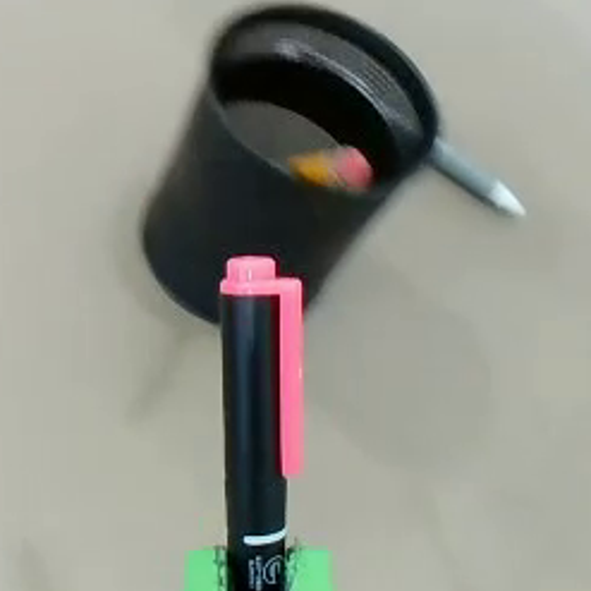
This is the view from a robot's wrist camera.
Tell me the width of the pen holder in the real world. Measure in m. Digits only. 0.067
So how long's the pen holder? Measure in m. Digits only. 0.122
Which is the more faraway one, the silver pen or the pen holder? silver pen
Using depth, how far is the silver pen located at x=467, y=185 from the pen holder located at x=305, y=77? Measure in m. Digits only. 0.135
